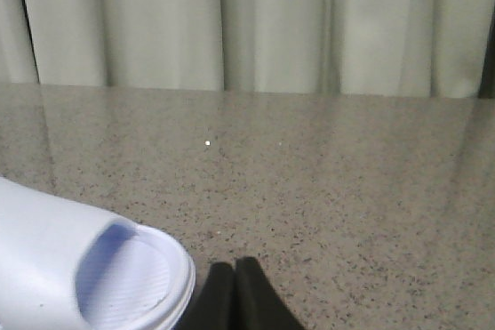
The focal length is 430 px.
How far forward must the end effector still travel before its fingertips draw even with the slipper located at (65,289)? A rough figure will do. Don't use digits.
two inches
need to line the fingers up with the slipper located at (65,289), which way, left or right?
left
